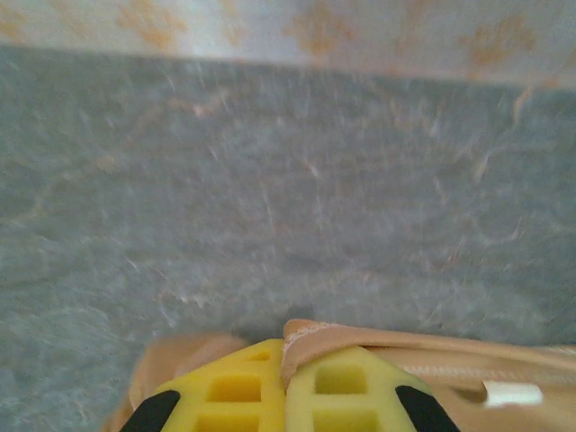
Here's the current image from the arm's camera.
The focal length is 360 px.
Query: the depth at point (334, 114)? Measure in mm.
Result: 308 millimetres
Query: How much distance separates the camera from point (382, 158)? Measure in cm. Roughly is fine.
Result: 29 centimetres
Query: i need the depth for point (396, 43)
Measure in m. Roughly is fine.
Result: 0.29 metres
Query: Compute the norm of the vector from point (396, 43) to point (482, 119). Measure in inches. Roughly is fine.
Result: 4 inches
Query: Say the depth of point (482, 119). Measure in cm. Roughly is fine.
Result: 30 centimetres
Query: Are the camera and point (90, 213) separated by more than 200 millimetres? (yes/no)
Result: yes
